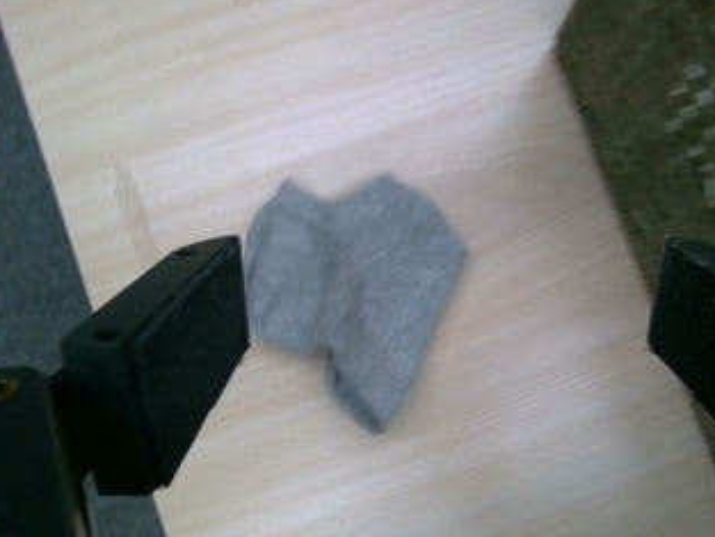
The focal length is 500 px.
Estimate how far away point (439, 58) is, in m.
0.230
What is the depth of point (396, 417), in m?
0.215
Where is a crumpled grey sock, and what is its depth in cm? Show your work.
Location: (355, 289)
Endpoints: (247, 237), (435, 331)
Size in pixels = √((435 − 247)² + (331 − 237)²) = 210 px
True size ≈ 9.2 cm
Distance from the camera = focal length × true size / size in pixels = 500 × 9.2 / 210 = 21.9 cm
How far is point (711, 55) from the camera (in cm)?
14.1
